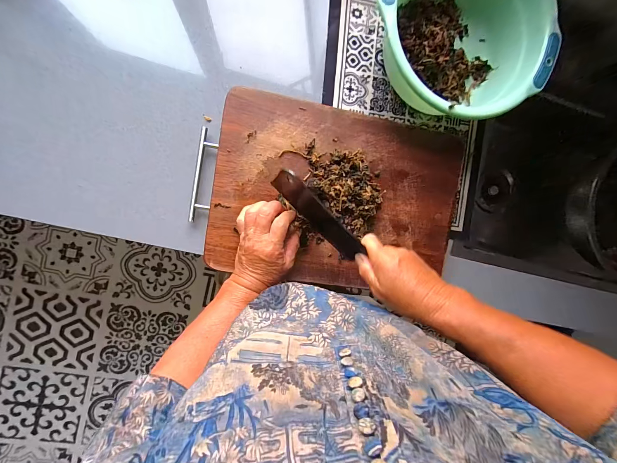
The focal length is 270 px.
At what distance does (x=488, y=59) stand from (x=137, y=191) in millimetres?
633

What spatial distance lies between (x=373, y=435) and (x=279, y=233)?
0.243m

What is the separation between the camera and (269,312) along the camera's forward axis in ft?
1.037

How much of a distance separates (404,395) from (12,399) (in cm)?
170.4

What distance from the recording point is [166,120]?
1.385 feet

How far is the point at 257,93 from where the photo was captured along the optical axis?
16.04 inches

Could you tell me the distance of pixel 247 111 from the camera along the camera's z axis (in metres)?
0.405

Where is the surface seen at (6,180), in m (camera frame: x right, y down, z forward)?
(-0.439, -0.074, 0.397)

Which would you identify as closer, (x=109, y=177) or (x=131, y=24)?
(x=109, y=177)

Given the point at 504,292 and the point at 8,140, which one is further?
the point at 504,292

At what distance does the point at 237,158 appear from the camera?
41.1 cm

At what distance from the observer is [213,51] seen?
1170 mm

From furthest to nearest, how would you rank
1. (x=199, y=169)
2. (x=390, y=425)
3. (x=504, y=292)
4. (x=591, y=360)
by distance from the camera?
(x=504, y=292) > (x=199, y=169) > (x=591, y=360) > (x=390, y=425)

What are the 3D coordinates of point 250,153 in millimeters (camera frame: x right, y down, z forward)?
(-87, -117, 414)

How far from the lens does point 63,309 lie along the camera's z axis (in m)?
1.169

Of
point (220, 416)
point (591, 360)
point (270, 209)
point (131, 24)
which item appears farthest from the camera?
point (131, 24)

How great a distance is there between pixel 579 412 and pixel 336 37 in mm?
550

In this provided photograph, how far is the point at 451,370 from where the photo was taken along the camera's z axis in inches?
9.78

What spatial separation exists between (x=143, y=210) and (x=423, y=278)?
41.7 cm

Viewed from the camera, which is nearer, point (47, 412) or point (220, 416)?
point (220, 416)

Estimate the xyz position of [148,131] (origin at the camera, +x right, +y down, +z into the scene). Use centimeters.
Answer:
(-24.6, -15.4, 42.2)

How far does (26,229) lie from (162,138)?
3.842 ft

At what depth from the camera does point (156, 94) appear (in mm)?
415
